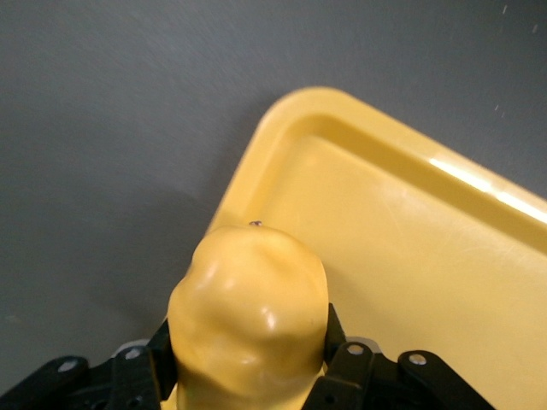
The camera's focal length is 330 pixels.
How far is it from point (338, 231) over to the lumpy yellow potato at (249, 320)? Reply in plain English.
Looks like 0.120 m.

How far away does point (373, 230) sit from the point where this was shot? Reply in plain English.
Depth: 0.223 m.

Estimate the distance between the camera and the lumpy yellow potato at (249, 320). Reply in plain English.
0.116 m from the camera.

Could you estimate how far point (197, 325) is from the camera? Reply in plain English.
Maybe 0.119 m.

